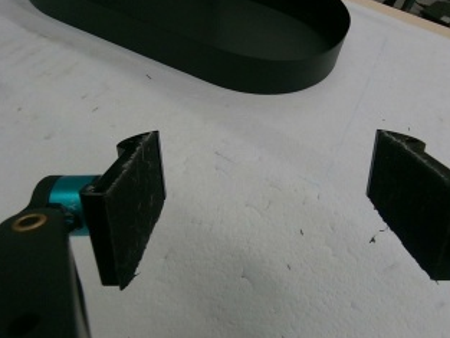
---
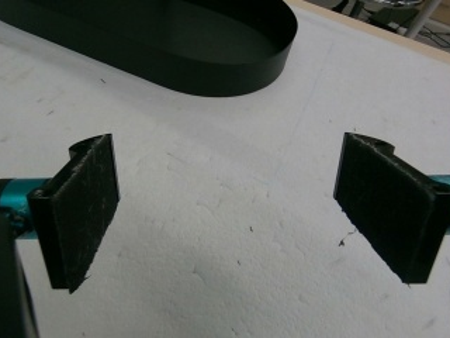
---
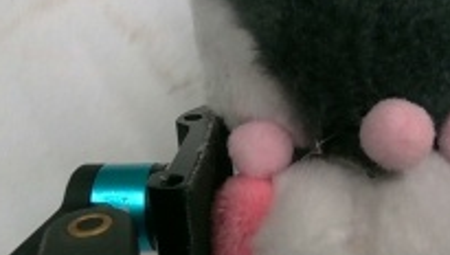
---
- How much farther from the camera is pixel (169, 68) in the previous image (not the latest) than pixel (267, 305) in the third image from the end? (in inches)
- 2.9 inches
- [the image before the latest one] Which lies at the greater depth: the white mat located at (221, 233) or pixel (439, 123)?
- pixel (439, 123)
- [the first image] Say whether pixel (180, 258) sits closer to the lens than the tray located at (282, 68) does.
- yes
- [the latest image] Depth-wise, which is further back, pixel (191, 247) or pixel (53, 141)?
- pixel (53, 141)
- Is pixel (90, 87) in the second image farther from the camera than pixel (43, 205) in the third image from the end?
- yes
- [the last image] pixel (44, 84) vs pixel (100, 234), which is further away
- pixel (44, 84)
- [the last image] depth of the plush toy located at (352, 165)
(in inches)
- 3.5 inches
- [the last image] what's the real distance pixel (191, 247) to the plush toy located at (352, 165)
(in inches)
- 1.3 inches
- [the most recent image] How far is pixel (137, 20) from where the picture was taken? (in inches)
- 6.5 inches
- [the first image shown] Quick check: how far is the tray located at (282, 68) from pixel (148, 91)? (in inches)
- 3.7 inches
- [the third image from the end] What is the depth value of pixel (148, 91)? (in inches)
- 8.6 inches
